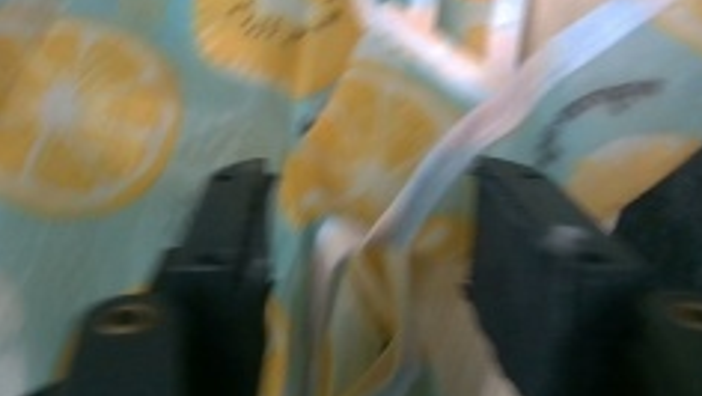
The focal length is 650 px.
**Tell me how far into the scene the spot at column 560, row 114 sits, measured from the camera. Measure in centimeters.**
11.3 centimeters.

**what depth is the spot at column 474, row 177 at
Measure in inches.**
4.2 inches.

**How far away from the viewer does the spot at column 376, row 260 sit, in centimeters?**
11.2 centimeters.

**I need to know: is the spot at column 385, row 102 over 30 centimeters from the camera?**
No.

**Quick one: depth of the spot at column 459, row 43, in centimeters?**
14.3 centimeters.

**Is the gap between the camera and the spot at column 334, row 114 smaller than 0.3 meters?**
Yes.

